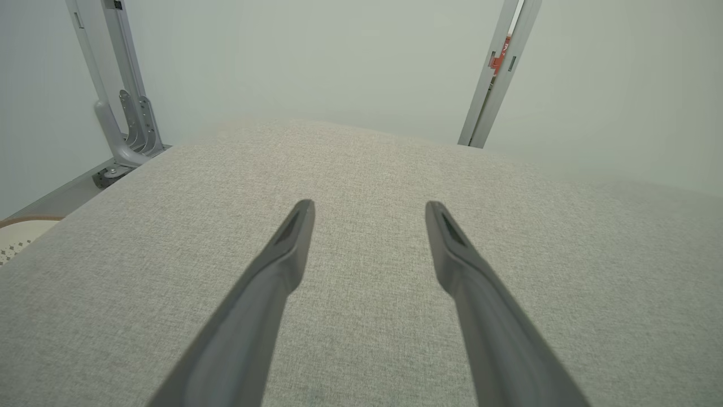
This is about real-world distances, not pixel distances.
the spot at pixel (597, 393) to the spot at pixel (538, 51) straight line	0.72m
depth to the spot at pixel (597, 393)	0.17m
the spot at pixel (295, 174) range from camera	0.33m
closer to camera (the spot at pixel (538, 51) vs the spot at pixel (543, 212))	the spot at pixel (543, 212)
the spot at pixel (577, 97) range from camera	0.68m
